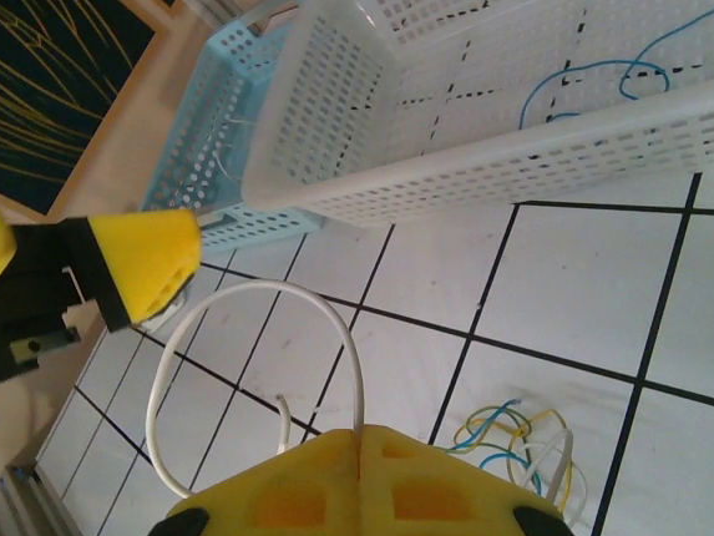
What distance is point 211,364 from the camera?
471mm

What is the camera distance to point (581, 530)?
239 millimetres

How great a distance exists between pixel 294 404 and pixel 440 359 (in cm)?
12.9

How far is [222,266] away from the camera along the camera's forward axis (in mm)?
532

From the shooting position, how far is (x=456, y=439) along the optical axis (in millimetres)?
296

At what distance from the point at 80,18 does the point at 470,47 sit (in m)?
0.526

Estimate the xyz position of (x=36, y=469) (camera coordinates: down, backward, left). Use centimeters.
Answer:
(25.1, -59.5, 39.9)

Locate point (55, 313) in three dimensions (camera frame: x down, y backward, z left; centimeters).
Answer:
(2.2, -23.5, 14.7)

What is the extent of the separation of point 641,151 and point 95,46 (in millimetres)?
689

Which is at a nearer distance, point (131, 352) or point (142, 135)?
point (131, 352)

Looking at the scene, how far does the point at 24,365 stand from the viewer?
0.696ft

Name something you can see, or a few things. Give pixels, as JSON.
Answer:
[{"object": "white cable", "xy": [253, 287]}, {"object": "blue cable", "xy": [595, 65]}]

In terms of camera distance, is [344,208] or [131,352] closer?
[344,208]

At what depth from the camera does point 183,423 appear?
45.9 centimetres

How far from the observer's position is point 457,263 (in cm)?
35.1

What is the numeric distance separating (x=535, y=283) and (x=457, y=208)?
0.290ft

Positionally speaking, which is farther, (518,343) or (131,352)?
(131,352)

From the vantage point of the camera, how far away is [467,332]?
0.323 meters
